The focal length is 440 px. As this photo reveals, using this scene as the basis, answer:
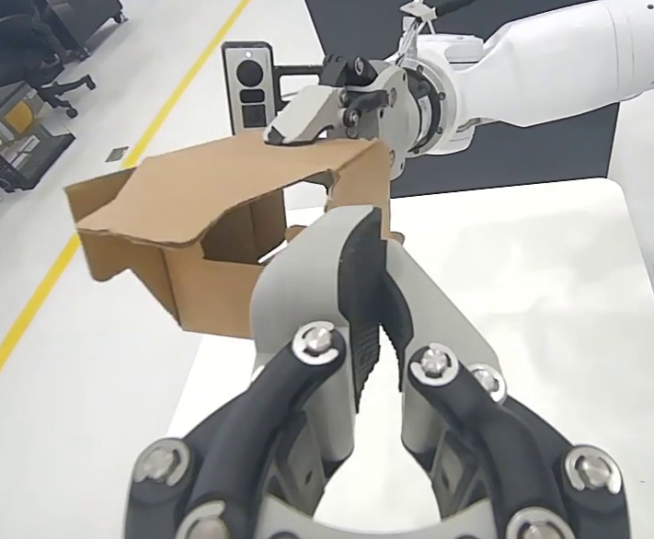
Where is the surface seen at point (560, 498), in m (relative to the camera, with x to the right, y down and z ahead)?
(0.037, 0.036, 0.066)

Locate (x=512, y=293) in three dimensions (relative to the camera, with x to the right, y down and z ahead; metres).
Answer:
(0.232, 0.031, 0.530)

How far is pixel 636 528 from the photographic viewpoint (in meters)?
0.36

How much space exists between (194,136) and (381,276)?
2.49m

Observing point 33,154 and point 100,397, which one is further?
point 33,154

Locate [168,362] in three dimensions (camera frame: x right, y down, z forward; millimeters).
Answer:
(-530, 313, 1546)

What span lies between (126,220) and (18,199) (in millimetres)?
3031

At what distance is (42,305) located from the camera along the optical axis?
6.403 ft

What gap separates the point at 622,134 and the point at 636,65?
146.8 centimetres

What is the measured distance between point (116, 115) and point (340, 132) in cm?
311.1

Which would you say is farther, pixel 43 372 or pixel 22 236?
pixel 22 236

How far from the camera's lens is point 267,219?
0.23 metres

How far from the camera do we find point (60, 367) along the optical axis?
1.70 m

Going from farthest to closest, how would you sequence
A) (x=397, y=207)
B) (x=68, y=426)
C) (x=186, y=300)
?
(x=68, y=426) > (x=397, y=207) > (x=186, y=300)

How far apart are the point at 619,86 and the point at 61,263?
2.28 meters

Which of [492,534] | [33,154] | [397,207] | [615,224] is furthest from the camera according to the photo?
[33,154]

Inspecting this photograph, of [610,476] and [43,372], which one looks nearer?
[610,476]

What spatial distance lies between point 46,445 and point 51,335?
0.47 meters

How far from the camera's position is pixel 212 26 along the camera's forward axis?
3319mm

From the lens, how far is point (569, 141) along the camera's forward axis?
1174 millimetres

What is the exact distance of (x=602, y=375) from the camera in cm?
43.9

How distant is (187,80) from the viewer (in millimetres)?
2845

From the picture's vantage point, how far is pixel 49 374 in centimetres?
170.0
